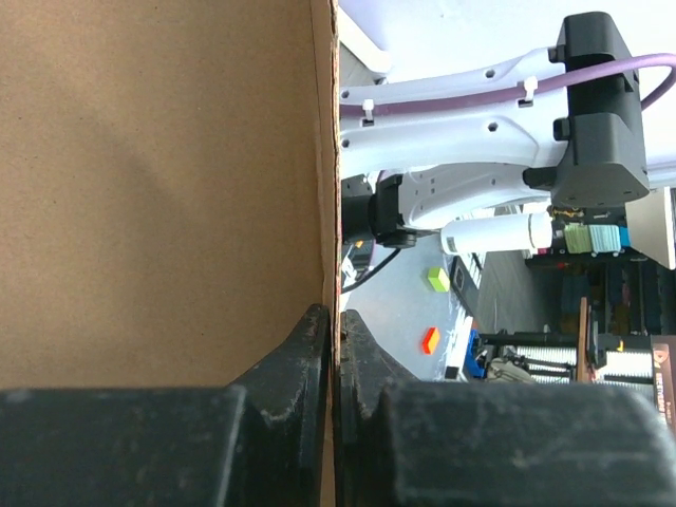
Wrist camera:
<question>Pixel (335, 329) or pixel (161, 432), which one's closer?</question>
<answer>Pixel (161, 432)</answer>
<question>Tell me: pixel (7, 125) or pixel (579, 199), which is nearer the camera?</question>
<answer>Pixel (7, 125)</answer>
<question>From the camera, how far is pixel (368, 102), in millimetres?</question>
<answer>302 mm</answer>
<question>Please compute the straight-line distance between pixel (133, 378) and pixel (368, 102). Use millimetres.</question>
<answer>234 mm</answer>
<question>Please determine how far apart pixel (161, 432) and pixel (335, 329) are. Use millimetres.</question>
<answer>84 mm</answer>
